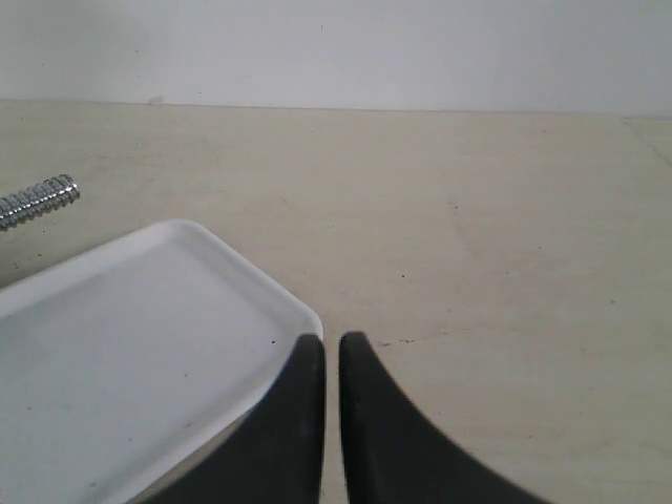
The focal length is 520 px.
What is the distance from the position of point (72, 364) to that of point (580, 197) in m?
0.484

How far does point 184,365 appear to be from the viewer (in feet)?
1.123

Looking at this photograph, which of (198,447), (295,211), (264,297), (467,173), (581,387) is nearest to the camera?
(198,447)

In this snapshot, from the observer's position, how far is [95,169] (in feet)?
1.804

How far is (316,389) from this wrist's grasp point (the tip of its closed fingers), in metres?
0.029

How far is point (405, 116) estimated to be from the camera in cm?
70.4

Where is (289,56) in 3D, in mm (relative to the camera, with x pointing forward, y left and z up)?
(660, 57, 220)

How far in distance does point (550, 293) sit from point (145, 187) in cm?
39.1

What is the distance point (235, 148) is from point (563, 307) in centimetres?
38.6

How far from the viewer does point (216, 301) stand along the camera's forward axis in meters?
0.393

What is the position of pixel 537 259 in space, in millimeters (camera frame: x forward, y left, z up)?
(450, -175, -26)

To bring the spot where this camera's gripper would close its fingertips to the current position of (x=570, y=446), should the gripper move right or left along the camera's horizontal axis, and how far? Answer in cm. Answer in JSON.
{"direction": "right", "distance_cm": 13.6}

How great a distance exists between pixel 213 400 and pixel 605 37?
0.618 metres

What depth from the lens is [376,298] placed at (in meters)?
0.401

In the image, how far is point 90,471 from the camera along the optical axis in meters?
0.282

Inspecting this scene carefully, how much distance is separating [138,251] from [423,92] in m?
0.428

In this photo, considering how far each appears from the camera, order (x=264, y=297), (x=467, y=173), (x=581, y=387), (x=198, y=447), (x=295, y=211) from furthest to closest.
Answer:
(x=467, y=173)
(x=295, y=211)
(x=264, y=297)
(x=581, y=387)
(x=198, y=447)

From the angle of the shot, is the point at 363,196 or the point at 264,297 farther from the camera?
the point at 363,196

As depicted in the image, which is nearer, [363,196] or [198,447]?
[198,447]

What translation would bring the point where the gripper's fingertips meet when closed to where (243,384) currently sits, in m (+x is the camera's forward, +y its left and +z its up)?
(0.212, 0.060, -0.066)

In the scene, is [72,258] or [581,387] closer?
[581,387]

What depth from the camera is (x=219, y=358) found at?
1.143 feet

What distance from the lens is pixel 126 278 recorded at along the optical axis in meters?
0.410

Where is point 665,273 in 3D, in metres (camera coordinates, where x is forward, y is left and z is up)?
(0.442, -0.280, -0.037)

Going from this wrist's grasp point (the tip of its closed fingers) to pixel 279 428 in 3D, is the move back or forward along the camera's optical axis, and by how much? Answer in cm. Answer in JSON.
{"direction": "back", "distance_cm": 4.2}

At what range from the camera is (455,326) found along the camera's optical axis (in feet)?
1.247

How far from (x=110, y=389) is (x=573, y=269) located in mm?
367
